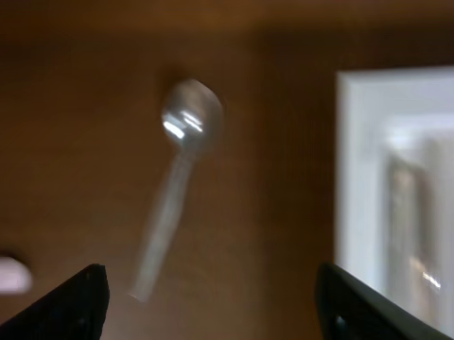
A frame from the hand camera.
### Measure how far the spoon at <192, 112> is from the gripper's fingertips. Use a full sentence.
Distance from the claw tips to the spoon at <192, 112> is estimated at 11.5 centimeters.

